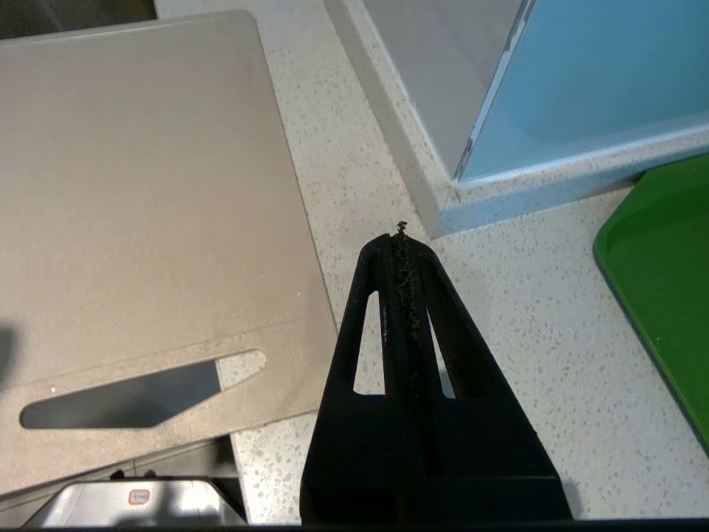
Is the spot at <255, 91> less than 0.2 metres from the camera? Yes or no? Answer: no
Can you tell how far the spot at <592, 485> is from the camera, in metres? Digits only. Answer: 0.287
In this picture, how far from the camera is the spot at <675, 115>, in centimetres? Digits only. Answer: 34.4
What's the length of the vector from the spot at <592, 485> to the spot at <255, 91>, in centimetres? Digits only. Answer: 36.3
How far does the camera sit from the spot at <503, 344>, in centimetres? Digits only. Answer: 32.5
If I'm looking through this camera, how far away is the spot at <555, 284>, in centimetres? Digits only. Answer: 34.8
